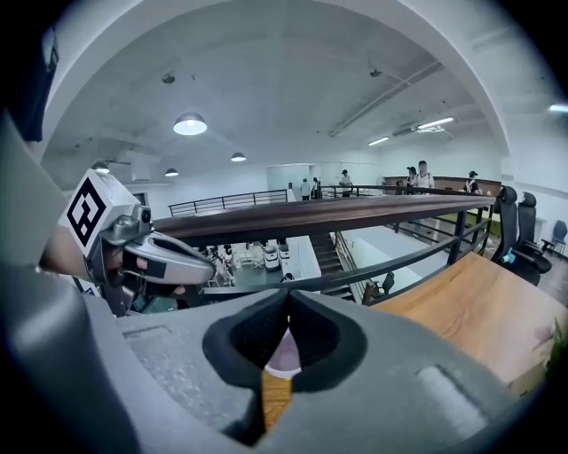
**Question:** How far is the surface at (280, 197) from where the picture was taken?
**Answer:** 565 centimetres

**Question:** I want to know how far the surface at (171, 179) is from the surface at (335, 166).
**Answer:** 713 centimetres

**Question:** From where this photo was taken, how far away is the surface at (335, 166)?
**Answer:** 563 centimetres

**Question:** distance from the surface at (186, 173) to the surface at (320, 202)?
**Answer:** 627 centimetres

